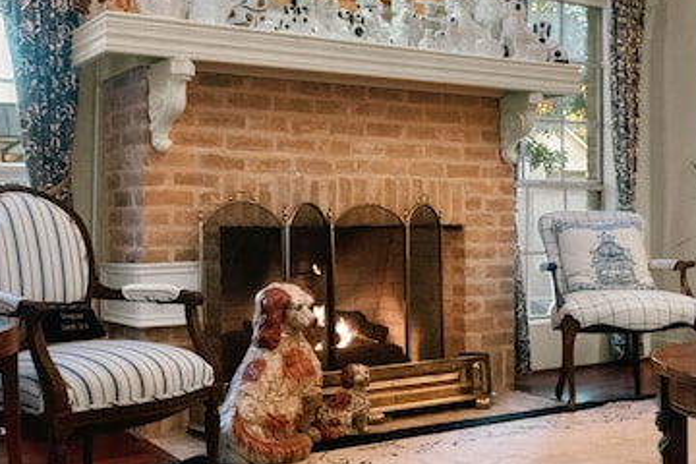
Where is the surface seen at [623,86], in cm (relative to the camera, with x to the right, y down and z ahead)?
(179, -95, 584)

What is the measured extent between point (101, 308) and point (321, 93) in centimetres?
144

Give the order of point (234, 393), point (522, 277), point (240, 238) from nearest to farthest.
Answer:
point (234, 393) → point (240, 238) → point (522, 277)

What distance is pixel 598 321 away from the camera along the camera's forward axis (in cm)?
442

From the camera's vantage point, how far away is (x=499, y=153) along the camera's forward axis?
16.2 ft

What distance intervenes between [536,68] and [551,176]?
1328 mm

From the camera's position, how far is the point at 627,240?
4.88 meters

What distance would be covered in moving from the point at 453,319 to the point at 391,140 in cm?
101

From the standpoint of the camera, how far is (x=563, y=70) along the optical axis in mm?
4793

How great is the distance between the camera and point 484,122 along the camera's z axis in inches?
193

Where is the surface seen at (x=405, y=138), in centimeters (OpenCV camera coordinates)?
(29, -48, 464)

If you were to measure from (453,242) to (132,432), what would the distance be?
188 cm

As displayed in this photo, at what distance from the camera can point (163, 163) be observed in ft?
13.0

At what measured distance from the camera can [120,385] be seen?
8.85 feet

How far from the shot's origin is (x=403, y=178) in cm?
462

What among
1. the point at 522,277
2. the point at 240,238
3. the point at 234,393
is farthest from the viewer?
the point at 522,277

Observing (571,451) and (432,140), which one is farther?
(432,140)

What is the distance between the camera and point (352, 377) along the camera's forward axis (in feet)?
13.1

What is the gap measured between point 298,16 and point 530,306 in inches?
103

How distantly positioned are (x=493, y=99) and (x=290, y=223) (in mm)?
1446

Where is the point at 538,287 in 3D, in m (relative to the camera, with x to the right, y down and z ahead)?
(1.22, 0.35, 5.81)

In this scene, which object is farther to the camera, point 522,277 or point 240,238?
point 522,277

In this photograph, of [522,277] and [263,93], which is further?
[522,277]
